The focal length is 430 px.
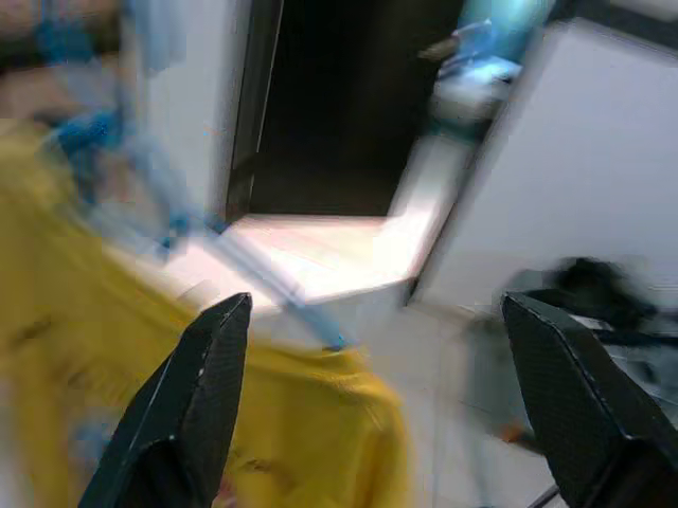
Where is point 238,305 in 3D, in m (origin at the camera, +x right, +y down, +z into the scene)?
(-0.024, 0.015, 0.104)

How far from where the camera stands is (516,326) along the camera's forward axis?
0.104 metres

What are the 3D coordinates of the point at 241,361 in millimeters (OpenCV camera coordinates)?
(-23, 28, 100)

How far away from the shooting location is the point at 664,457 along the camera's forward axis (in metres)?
0.065

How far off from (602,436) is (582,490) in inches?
0.54

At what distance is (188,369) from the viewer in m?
0.079

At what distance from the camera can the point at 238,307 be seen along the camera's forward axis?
4.07 inches

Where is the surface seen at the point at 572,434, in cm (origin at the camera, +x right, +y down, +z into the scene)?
(4.3, 3.5, 7.7)

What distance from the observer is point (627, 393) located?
0.073 metres

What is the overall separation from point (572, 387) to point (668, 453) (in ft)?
0.055

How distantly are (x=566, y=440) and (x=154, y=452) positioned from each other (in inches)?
2.89

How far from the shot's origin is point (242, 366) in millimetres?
101

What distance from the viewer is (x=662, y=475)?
0.217 feet

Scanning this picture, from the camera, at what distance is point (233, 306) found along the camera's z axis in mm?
102

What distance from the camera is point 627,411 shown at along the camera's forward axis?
0.229 feet

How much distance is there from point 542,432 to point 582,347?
0.82 inches
